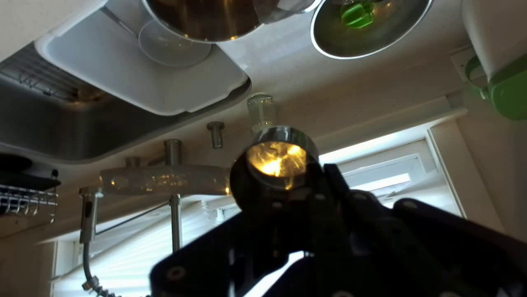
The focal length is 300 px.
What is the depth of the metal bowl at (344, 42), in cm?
54.4
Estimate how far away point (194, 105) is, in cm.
80.2
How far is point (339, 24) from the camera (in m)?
0.55
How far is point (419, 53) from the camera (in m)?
0.73
